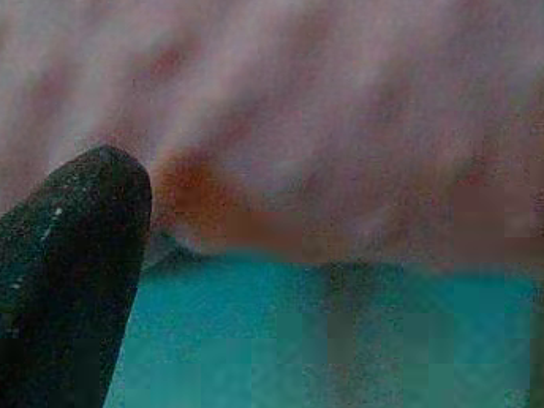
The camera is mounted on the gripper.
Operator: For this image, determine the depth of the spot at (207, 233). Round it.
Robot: 12 cm.
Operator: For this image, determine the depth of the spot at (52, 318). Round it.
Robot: 7 cm.
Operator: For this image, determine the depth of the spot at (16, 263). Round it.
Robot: 7 cm.
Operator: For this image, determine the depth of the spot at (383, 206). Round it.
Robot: 11 cm.
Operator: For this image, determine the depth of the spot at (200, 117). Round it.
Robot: 11 cm.
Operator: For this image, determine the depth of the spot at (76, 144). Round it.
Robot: 12 cm.
